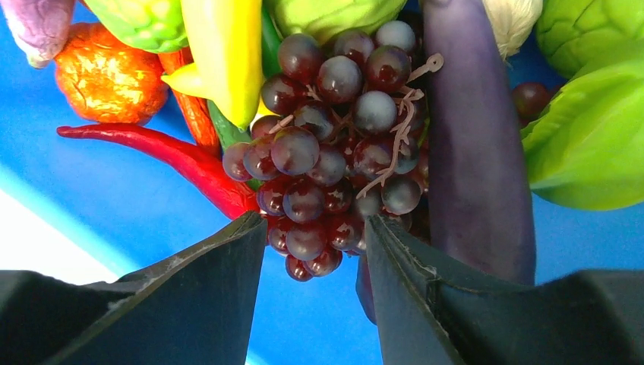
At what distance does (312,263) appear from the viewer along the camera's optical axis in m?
0.174

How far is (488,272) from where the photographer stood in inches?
5.82

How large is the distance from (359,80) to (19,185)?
0.215 metres

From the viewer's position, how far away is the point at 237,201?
0.235 m

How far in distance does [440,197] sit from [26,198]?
0.241 m

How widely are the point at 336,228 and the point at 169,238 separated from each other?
0.117 m

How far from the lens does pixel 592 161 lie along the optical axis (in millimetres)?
133

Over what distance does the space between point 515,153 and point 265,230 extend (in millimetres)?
117

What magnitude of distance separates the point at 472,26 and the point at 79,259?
257mm

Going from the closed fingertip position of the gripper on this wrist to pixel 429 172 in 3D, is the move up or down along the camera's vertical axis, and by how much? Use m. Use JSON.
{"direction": "up", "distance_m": 0.022}

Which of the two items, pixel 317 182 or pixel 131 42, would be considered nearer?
pixel 317 182

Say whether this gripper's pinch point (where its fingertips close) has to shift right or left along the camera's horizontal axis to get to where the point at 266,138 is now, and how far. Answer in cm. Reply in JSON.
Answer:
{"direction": "left", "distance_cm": 2.2}

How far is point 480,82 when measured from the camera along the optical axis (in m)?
0.144

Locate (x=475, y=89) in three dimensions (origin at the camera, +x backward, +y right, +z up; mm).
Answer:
(-145, 69, 41)

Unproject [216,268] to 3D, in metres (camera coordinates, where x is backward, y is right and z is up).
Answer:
(-0.084, -0.027, -0.022)

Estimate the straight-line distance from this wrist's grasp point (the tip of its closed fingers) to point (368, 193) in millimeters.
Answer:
35

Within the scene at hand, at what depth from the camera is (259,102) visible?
0.167 metres

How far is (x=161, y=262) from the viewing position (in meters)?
0.086

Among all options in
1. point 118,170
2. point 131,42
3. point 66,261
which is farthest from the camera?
point 118,170

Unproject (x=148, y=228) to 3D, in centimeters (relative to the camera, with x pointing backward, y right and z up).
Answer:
(-21.1, -11.1, -3.1)

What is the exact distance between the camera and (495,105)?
14.4cm

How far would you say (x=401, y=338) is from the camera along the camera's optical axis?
0.088 m

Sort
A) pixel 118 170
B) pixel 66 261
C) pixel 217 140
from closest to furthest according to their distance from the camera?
pixel 66 261
pixel 118 170
pixel 217 140

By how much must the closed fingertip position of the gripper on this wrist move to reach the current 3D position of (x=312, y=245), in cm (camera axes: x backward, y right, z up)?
(-1.1, -0.1, -1.3)

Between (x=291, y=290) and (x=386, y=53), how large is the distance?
160mm

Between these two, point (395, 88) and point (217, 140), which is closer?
point (395, 88)
